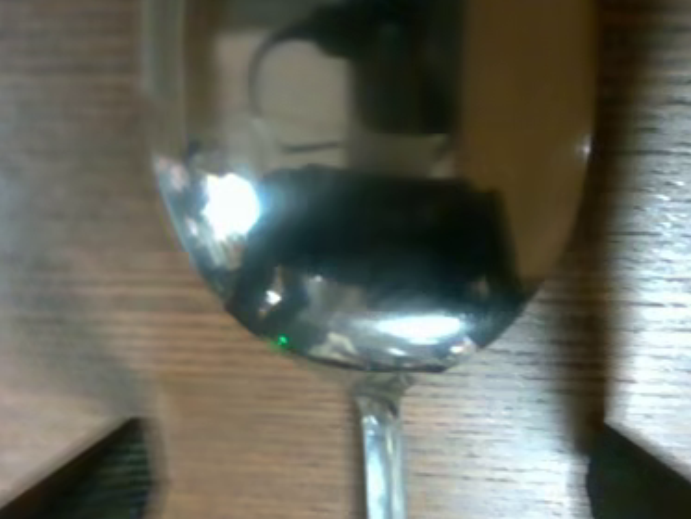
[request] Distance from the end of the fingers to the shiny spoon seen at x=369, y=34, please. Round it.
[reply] roughly 7 cm
